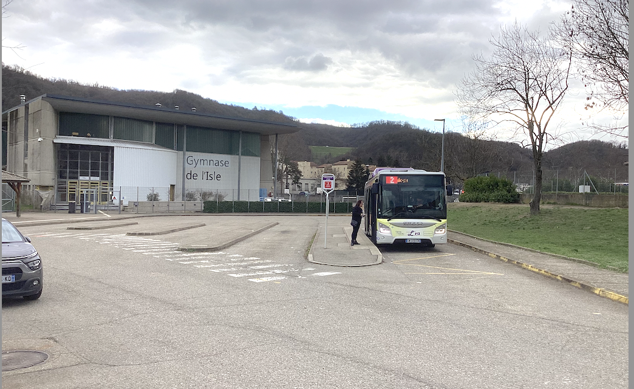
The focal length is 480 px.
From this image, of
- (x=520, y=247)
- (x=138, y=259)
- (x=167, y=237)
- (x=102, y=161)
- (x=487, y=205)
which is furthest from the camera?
(x=102, y=161)

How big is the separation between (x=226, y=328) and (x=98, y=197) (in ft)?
168

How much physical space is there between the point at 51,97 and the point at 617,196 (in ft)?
164

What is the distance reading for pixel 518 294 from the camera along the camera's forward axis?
10.2 meters

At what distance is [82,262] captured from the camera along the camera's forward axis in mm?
14016

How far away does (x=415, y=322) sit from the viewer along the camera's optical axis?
7.54m

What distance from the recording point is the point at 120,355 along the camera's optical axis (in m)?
5.83

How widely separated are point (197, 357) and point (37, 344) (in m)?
2.24

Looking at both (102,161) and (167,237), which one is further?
(102,161)

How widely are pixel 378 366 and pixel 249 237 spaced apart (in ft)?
64.8

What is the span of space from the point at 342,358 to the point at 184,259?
34.6 ft

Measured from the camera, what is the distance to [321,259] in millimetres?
15266

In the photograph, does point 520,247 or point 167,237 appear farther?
point 167,237

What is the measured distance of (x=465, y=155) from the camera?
6034cm

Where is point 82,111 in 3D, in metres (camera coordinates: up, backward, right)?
(9.26, -53.47, -26.16)

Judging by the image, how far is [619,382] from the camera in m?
5.07

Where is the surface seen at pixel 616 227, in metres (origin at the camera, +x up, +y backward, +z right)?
(-1.48, -21.45, 13.44)

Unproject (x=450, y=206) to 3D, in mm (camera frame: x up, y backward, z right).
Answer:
(-1202, -46188, 12869)

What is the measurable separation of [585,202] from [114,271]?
30292 millimetres

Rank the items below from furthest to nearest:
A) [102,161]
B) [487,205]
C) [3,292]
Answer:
[102,161] > [487,205] > [3,292]

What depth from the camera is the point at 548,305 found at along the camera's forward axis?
29.9 ft

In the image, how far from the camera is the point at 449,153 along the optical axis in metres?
63.2

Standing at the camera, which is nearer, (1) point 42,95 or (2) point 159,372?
(2) point 159,372
